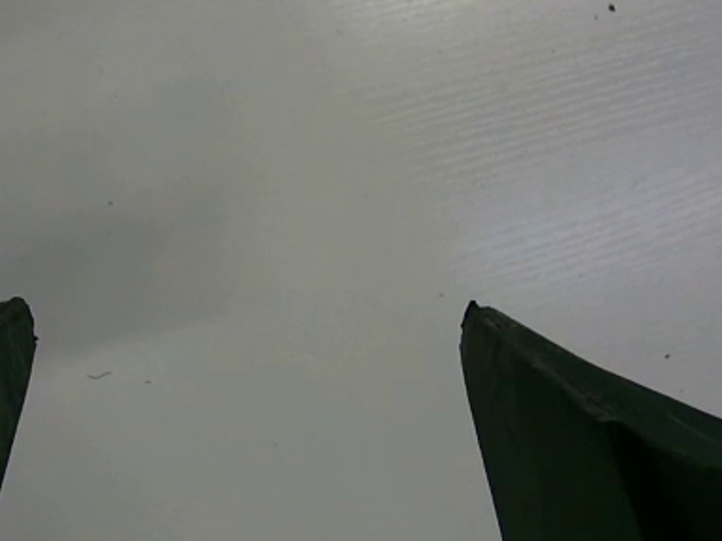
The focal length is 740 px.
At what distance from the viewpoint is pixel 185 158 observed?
289 millimetres

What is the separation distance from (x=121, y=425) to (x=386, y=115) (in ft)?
0.593

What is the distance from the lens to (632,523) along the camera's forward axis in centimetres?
8.4

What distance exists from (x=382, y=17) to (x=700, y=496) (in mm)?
245

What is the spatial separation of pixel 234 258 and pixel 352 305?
0.057m

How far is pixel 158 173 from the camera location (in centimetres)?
28.9

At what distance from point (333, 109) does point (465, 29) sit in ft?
0.199

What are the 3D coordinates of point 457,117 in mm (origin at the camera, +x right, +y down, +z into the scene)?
(39, -63, 304)

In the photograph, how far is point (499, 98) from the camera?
0.304 meters

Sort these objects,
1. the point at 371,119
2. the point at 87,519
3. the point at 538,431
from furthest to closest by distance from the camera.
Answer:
the point at 87,519 → the point at 371,119 → the point at 538,431

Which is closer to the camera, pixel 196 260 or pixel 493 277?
pixel 196 260

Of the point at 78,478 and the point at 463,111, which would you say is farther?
the point at 78,478

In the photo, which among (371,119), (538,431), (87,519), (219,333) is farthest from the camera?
(87,519)

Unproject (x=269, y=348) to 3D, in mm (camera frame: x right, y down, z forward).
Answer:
(-41, 34, 327)

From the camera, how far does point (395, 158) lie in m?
0.306

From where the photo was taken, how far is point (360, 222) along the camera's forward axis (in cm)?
31.3

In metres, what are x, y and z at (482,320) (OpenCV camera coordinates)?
(0.022, 0.009, 0.141)

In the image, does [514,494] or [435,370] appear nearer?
[514,494]

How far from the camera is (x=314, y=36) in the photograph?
0.924 feet

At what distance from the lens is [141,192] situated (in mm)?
291

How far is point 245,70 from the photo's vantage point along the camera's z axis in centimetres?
28.1

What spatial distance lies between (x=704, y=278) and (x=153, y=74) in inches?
10.26

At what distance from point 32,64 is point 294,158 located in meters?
0.108
